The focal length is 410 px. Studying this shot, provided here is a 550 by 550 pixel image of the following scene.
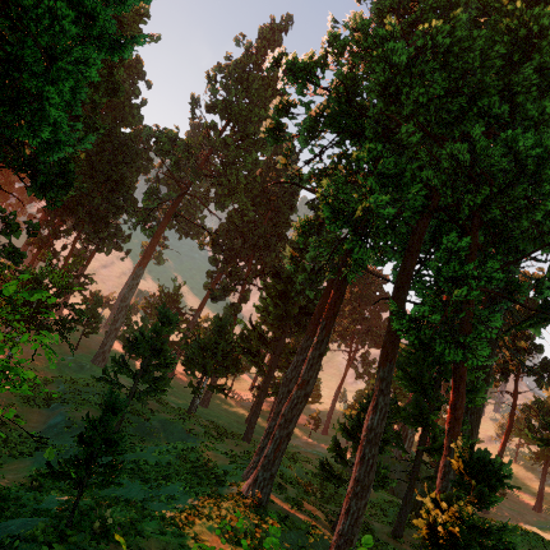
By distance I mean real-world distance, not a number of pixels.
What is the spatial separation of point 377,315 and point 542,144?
50.3 m

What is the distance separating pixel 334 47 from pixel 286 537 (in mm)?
19221

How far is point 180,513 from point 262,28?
49326mm

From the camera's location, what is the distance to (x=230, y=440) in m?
30.5

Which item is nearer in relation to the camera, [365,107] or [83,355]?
[365,107]

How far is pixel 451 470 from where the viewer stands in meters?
14.3

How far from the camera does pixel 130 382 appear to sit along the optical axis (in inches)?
1539

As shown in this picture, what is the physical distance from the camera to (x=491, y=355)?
26704 mm

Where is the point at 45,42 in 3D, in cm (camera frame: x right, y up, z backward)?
(-832, 839, -1401)

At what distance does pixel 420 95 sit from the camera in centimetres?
1610

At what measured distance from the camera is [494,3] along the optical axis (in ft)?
60.8

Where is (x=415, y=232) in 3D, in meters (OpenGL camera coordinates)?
(5.57, 1.71, -16.94)

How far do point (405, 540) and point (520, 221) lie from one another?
52.7 ft

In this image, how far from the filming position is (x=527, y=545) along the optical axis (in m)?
25.5

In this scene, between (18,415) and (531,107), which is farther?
(18,415)

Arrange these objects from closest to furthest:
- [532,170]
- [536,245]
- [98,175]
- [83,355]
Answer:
[532,170]
[536,245]
[83,355]
[98,175]

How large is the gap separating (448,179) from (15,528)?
1796 cm

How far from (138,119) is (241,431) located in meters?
40.4

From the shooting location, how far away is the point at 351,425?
19.1 m

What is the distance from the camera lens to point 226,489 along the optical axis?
18034 mm

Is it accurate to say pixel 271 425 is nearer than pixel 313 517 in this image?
No

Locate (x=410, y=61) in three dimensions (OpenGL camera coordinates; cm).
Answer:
(519, 831, -1629)

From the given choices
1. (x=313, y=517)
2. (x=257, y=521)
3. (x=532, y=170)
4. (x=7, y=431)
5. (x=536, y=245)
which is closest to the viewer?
(x=532, y=170)
